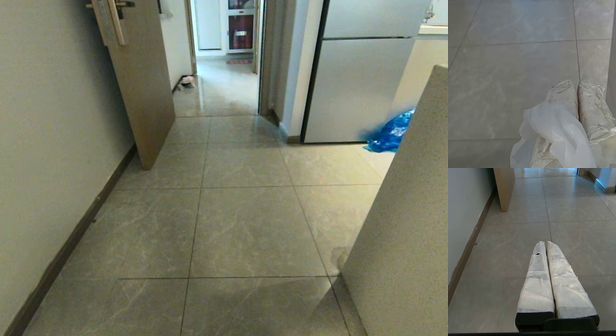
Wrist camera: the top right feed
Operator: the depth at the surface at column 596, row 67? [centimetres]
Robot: about 117.3 centimetres
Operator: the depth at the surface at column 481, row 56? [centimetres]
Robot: about 133.9 centimetres
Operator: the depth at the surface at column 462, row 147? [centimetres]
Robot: about 92.2 centimetres
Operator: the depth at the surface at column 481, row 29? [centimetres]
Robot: about 154.9 centimetres
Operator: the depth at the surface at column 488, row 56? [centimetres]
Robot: about 133.2 centimetres
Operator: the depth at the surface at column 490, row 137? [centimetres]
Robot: about 94.1 centimetres
